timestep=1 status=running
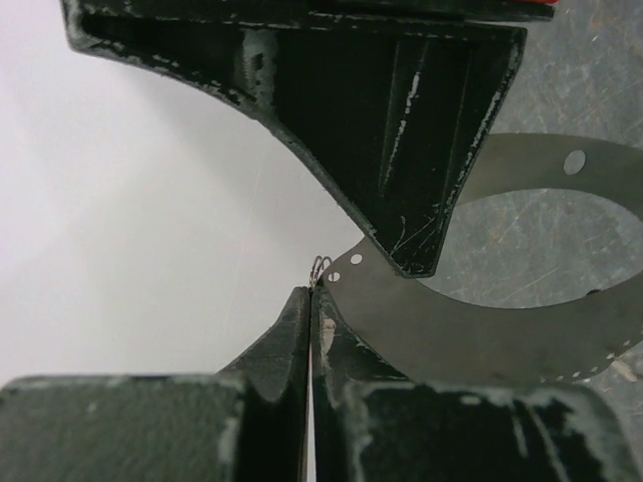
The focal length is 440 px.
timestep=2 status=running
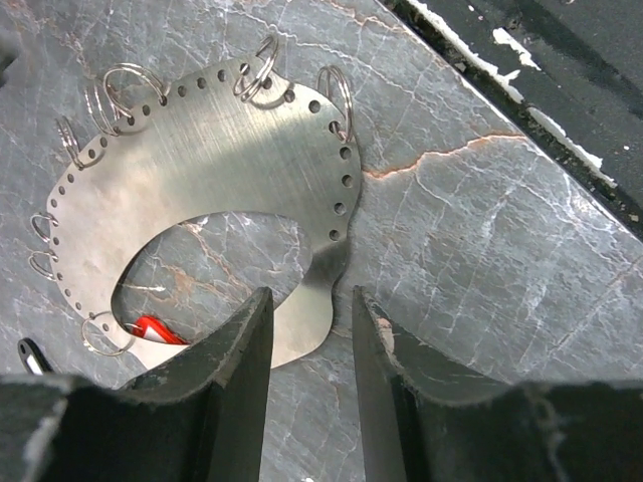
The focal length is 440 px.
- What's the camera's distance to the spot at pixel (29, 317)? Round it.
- 10 inches
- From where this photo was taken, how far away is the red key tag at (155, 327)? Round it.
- 8 inches
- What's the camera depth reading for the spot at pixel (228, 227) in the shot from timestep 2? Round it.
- 7 inches
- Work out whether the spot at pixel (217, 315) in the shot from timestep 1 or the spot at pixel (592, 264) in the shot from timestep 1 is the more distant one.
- the spot at pixel (217, 315) in the shot from timestep 1
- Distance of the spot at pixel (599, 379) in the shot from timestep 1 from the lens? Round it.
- 15 inches
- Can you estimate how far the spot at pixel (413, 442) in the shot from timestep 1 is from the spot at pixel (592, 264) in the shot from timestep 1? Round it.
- 18 inches
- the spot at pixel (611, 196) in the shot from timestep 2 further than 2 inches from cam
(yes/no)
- yes
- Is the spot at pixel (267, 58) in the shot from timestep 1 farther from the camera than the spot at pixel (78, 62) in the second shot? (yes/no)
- no
